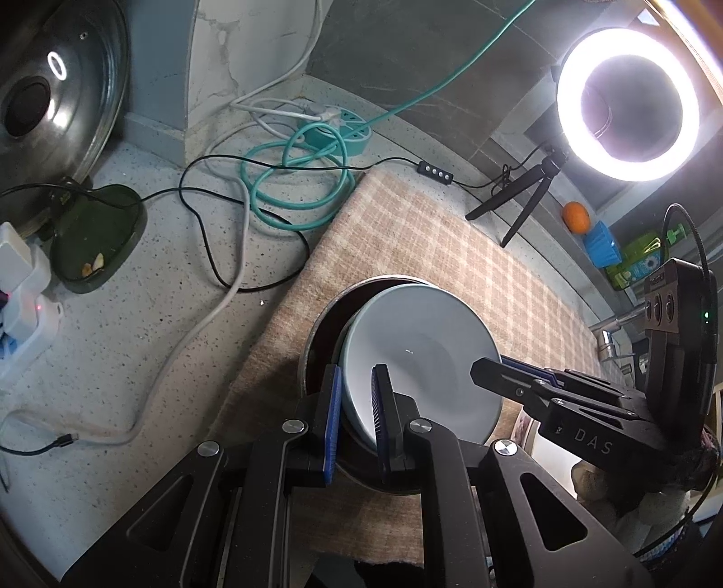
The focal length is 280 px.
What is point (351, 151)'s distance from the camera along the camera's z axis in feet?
1.241

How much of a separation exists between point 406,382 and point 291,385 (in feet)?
0.288

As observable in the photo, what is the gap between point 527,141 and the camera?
0.447 m

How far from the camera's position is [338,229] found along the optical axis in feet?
0.867

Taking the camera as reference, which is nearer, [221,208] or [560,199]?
[221,208]

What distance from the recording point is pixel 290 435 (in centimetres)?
7.5

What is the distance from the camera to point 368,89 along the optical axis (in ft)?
1.290

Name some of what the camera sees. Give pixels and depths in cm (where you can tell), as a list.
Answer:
- pale blue bowl (420,344): 18.1 cm
- teal power strip (344,127)
- ring light (628,104)
- dark green dish (95,235)
- dark round pan (321,330): 15.6 cm

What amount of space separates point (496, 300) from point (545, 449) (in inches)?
8.21

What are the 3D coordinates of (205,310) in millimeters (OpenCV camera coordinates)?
(-136, 9, 225)

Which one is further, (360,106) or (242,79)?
(360,106)

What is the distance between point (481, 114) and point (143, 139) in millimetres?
523

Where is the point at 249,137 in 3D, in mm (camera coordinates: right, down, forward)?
(-155, -236, 332)

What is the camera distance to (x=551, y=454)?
9.86 inches

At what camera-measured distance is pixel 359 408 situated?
0.133 meters

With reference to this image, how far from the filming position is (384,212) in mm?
313

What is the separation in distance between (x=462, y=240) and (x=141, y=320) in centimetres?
38.9

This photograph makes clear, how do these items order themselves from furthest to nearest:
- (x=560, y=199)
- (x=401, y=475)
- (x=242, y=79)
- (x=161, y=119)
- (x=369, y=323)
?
1. (x=560, y=199)
2. (x=242, y=79)
3. (x=161, y=119)
4. (x=369, y=323)
5. (x=401, y=475)
